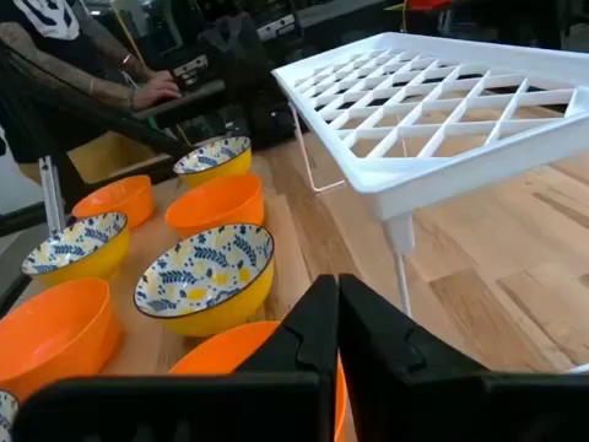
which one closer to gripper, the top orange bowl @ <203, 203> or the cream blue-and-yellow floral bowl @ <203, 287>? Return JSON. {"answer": "cream blue-and-yellow floral bowl"}
